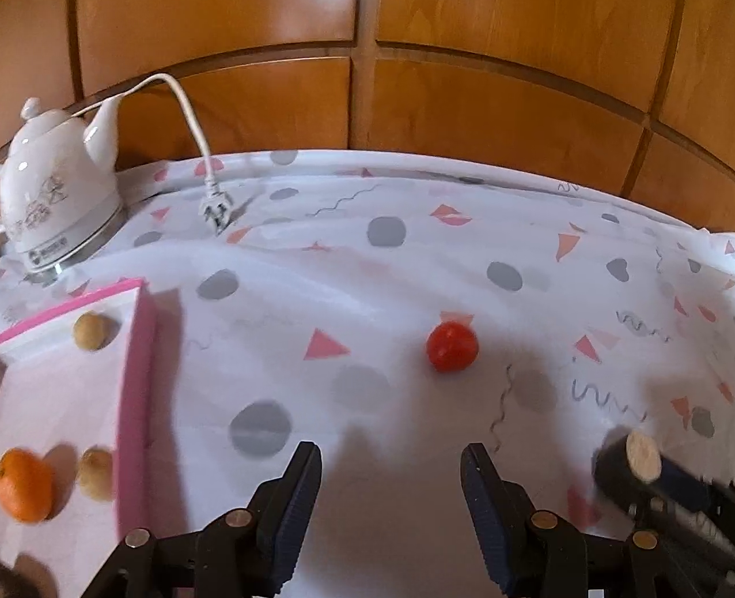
Operator: Depth reading at the spot at [216, 541] in inches? Leave out the unit.
Robot: 2.3
Operator: Please determine whether the spot at [216, 532] is closer to the camera than the spot at [385, 179]. Write 1 for yes and 0 for no.
Robot: 1
Operator: When you look at this photo, can you tell me which of the two, the spot at [555, 384] or the spot at [476, 245], is positioned farther away from the camera that took it?
Robot: spot at [476, 245]
Operator: What is the depth value of the spot at [471, 380] in inches? Leave out the unit.
Robot: 7.5
